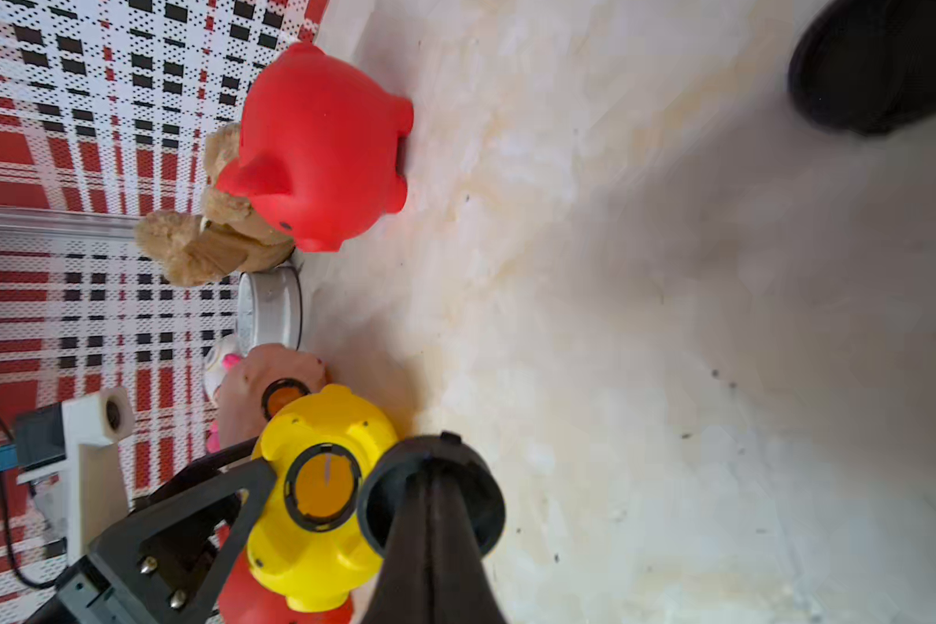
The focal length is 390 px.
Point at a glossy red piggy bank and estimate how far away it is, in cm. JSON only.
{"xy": [325, 125], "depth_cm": 23.1}
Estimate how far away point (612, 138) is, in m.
0.156
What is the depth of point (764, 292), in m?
0.116
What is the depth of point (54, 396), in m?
0.635
